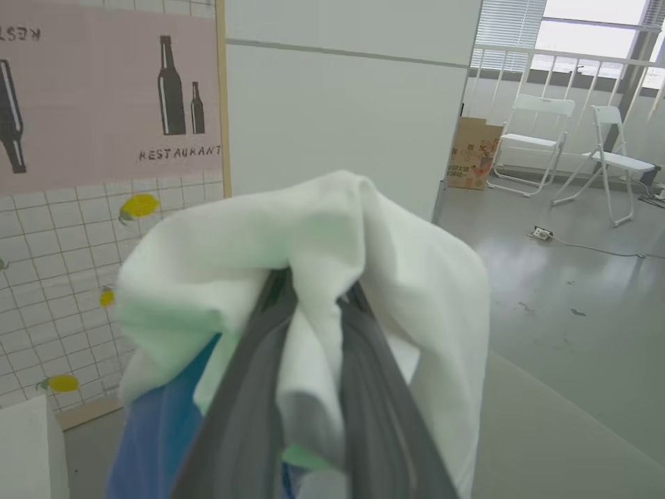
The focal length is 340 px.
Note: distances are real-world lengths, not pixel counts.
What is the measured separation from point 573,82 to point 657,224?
1.287m

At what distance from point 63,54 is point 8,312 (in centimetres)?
47.3

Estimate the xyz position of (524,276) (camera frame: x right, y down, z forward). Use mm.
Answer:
(875, 123, 1654)

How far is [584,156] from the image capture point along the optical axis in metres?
2.590

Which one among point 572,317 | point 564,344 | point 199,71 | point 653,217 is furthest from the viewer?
point 653,217

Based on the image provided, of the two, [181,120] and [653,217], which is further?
[653,217]

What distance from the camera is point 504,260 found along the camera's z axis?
5.780ft

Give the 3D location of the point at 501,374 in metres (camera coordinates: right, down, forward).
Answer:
(0.299, 0.222, 0.642)

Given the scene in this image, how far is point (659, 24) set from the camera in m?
2.631

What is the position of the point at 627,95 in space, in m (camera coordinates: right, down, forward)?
(2.367, -1.241, 2.836)

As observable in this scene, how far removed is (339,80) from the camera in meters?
1.018

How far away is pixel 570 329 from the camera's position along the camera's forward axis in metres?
1.349

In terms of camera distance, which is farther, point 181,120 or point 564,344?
point 564,344

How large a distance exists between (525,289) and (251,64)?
1.422m

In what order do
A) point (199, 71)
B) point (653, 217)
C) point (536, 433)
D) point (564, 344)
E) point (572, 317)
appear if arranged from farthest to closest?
point (653, 217), point (572, 317), point (564, 344), point (199, 71), point (536, 433)

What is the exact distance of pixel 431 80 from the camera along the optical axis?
4.174 ft

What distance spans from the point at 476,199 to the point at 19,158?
8.331ft

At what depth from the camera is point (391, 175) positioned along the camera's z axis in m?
1.354

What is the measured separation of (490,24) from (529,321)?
2.545 meters

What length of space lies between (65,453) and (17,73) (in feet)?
2.590

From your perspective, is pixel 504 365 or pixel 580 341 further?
pixel 580 341

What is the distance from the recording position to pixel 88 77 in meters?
0.503

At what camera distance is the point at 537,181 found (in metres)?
2.970
